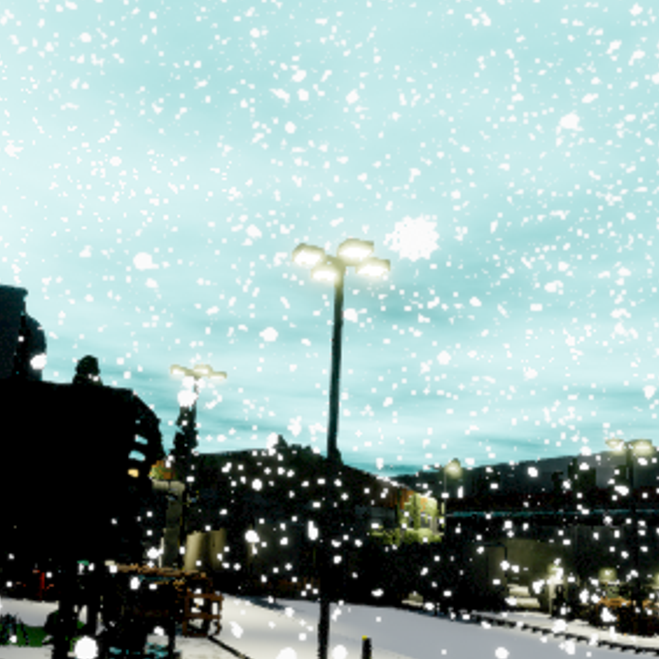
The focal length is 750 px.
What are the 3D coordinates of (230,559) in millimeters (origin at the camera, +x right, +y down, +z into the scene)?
(-5857, 12726, 41193)

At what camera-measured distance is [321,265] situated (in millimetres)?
19590

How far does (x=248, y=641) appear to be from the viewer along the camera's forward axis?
21.9m

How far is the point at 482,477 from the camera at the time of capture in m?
67.3

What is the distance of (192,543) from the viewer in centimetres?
4961

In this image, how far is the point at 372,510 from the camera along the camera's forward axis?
2276 inches

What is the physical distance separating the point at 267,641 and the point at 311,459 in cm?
3415

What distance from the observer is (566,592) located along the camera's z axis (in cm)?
5648

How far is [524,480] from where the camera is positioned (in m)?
62.5

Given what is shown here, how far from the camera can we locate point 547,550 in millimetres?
58834

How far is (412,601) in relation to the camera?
57.1m

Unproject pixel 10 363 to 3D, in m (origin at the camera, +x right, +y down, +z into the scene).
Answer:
(-10.27, 1.10, 22.47)

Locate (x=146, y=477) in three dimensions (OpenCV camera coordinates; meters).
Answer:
(-2.55, 2.01, 9.85)
